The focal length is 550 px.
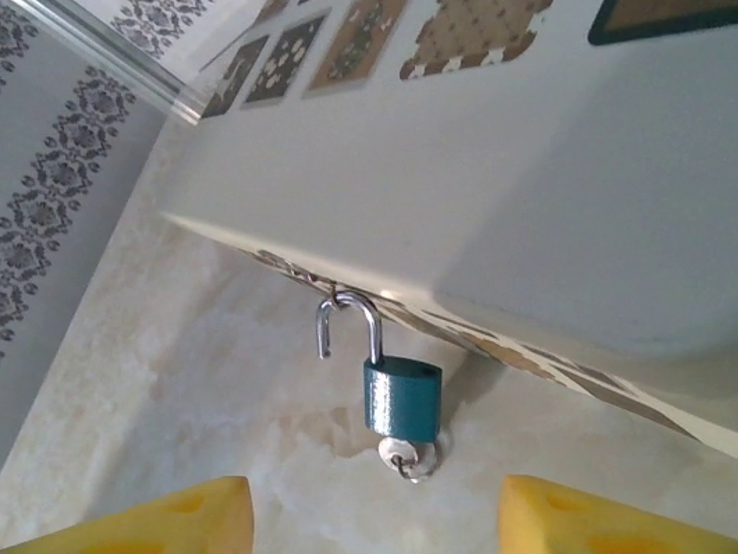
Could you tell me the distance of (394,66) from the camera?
134 mm

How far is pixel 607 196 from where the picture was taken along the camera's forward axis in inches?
2.86

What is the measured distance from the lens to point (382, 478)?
19.1 cm

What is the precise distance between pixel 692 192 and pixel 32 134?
786mm

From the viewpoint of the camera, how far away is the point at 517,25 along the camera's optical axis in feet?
0.343

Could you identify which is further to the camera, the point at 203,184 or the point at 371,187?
the point at 203,184

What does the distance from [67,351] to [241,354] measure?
0.359 m

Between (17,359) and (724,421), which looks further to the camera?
(17,359)

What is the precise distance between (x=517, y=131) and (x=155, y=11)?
731mm

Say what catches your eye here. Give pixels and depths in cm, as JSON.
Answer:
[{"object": "cream box", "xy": [581, 194], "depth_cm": 7.6}, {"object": "key", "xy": [407, 455], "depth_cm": 18.3}, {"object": "small blue padlock", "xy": [401, 396], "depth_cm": 16.8}]

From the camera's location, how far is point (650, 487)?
0.427 ft

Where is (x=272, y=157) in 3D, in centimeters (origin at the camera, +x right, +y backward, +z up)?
(-2.9, -16.6, 3.6)

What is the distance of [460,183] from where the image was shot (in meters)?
0.097

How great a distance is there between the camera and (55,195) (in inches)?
27.17

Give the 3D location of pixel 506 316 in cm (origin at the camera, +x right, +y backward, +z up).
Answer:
(1.9, -7.7, -0.6)

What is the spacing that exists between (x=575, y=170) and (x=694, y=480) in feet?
0.297

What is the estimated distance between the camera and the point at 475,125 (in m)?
0.100

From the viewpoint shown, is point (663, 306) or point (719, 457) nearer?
point (663, 306)
